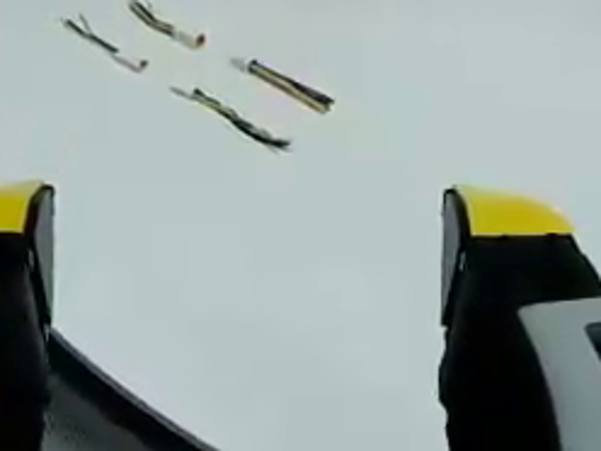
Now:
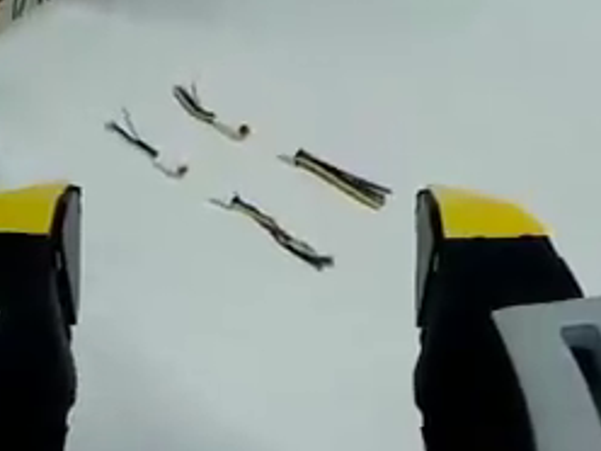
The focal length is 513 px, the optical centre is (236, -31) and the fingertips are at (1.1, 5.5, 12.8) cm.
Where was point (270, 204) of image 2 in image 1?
[228, 98]
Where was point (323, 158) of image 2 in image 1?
[276, 70]
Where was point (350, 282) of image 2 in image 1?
[305, 165]
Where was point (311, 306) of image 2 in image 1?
[268, 182]
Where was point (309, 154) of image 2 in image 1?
[262, 65]
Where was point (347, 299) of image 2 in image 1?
[303, 178]
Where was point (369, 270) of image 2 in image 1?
[321, 158]
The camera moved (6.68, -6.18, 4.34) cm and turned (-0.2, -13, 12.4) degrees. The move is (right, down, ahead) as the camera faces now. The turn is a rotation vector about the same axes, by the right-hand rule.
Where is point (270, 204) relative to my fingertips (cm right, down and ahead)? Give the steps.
In image 1: (228, 98)
Lens distortion: too large to triangulate
Estimated depth: about 27.8 cm
Right of the camera: about 2.0 cm
Down from the camera: about 13.8 cm
Offset = (right, down, depth) - fingertips = (2.0, 13.8, 27.8) - (1.1, 5.5, 12.8) = (0.9, 8.3, 15.0) cm
Between the fingers? no
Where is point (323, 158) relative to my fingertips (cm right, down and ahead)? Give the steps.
In image 1: (276, 70)
Lens distortion: too large to triangulate
Estimated depth: about 30.1 cm
Right of the camera: about 5.4 cm
Down from the camera: about 11.8 cm
Offset = (right, down, depth) - fingertips = (5.4, 11.8, 30.1) - (1.1, 5.5, 12.8) = (4.3, 6.3, 17.3) cm
Between the fingers? no
